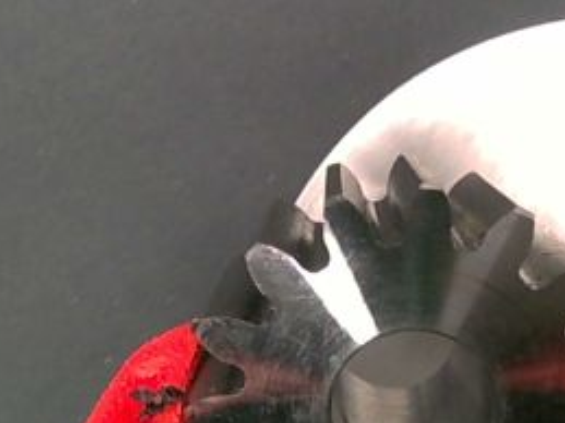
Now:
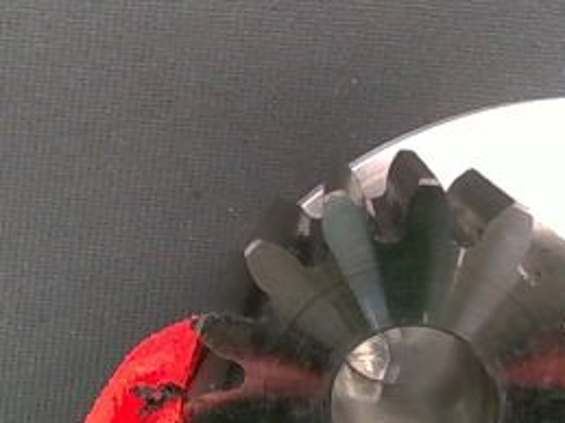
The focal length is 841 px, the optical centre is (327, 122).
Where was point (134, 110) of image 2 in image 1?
[182, 120]
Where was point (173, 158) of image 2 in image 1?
[220, 151]
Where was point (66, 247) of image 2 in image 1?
[156, 237]
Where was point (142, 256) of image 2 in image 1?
[215, 231]
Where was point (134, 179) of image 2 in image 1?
[195, 174]
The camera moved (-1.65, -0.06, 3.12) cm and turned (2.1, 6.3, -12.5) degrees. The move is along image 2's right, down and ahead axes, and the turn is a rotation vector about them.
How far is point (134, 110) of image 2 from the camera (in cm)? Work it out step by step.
Same point in image 1: (182, 120)
Lens distortion: small
Corrected for the turn = (182, 120) rotated by (-2.1, -6.3, 12.5) degrees = (86, 109)
Disparity in x = 86 - 134 = -48 px
Pixels from centre = 86 - 327 = -241 px
Depth = (focal length × move right - pixels from centre × move ahead) / disparity = (841 × (-1.65) - (-241) × 3.12) / (-48) = (-1387.65 - (-751.92)) / (-48) = -635.73 / (-48) = 13.2 cm
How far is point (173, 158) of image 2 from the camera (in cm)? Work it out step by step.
Same point in image 1: (220, 151)
Lens distortion: small
Corrected for the turn = (220, 151) rotated by (-2.1, -6.3, 12.5) degrees = (118, 148)
Disparity in x = 118 - 173 = -55 px
Pixels from centre = 118 - 327 = -209 px
Depth = (focal length × move right - pixels from centre × move ahead) / disparity = (841 × (-1.65) - (-209) × 3.12) / (-55) = (-1387.65 - (-652.08)) / (-55) = -735.57 / (-55) = 13.4 cm
